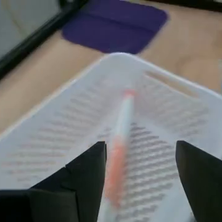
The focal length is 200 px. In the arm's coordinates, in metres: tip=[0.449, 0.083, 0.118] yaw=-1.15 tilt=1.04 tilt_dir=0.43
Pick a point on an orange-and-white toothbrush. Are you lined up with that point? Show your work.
Orange-and-white toothbrush: pixel (119, 145)
Where the gripper would land, going straight down: (134, 206)
Error right in the picture ≈ -0.015 m
Error up in the picture ≈ 0.067 m
Picture right, in the arm's axes = (cos(yaw), sin(yaw)) = (cos(-1.15), sin(-1.15)) = (0.408, -0.913)
Picture up, in the arm's axes = (-sin(yaw), cos(yaw)) = (0.913, 0.408)
Move = error right × picture right + error up × picture up = -0.015 × (0.408, -0.913) + 0.067 × (0.913, 0.408) = (0.055, 0.041) m
Goal = tip + move = (0.449, 0.083) + (0.055, 0.041) = (0.504, 0.124) m
Distance to move = √(0.055² + 0.041²) = 0.069 m
Lined up (within 0.02 m)? 0.069 ≥ 0.02, so no
